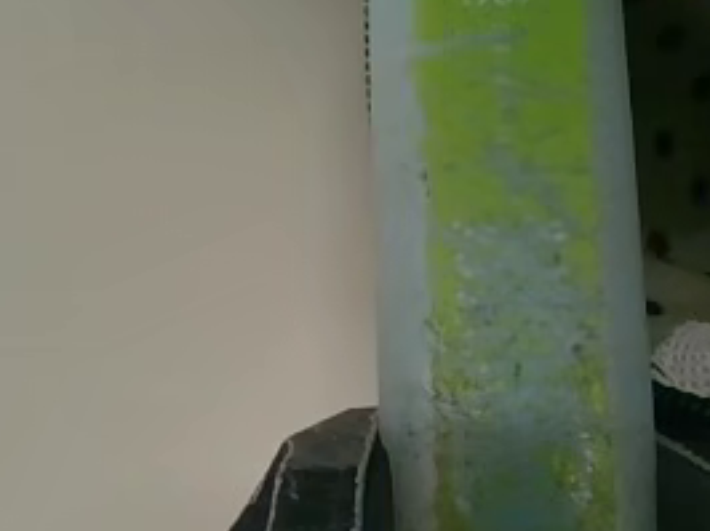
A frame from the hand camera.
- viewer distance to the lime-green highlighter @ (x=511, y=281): 8.7 cm
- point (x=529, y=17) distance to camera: 9.2 cm
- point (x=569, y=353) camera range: 8.5 cm
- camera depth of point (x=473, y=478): 8.3 cm
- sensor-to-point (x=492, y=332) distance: 8.6 cm
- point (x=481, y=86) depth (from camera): 9.1 cm
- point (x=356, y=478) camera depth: 7.8 cm
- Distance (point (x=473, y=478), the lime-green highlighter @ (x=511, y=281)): 1.7 cm
